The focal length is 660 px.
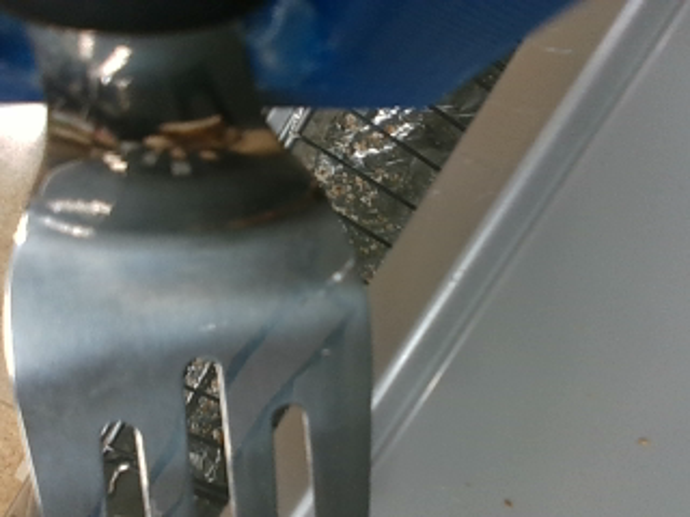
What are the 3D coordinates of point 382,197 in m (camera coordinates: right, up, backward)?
(0.014, 0.029, -0.327)

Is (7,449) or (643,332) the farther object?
(7,449)

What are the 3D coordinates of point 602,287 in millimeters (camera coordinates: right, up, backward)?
(59, -8, -157)

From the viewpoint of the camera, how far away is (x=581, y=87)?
5.68 inches

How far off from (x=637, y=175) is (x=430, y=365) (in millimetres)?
64

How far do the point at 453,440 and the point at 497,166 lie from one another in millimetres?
66

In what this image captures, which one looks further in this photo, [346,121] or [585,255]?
[346,121]

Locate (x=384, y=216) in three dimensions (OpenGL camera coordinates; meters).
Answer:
(0.015, 0.020, -0.330)

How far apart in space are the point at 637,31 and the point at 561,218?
0.04 m

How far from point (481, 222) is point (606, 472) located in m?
0.08

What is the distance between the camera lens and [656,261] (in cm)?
15.9

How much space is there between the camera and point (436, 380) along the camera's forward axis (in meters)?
0.16

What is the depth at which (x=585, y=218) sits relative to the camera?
151mm

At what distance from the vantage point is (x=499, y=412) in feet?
0.53

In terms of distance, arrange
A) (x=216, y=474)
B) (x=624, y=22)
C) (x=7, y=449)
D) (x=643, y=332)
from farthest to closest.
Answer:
(x=7, y=449) > (x=216, y=474) > (x=643, y=332) > (x=624, y=22)

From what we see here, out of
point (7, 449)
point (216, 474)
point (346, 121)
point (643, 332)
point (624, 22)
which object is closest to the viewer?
point (624, 22)

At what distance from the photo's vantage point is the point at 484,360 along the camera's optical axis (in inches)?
6.16

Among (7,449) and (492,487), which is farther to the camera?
(7,449)

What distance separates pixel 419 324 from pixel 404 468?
3.6 centimetres

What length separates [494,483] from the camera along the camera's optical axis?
16.7 centimetres

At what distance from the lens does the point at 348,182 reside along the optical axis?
1.050 ft

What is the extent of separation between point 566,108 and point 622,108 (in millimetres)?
13

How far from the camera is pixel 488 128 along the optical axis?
0.16 metres
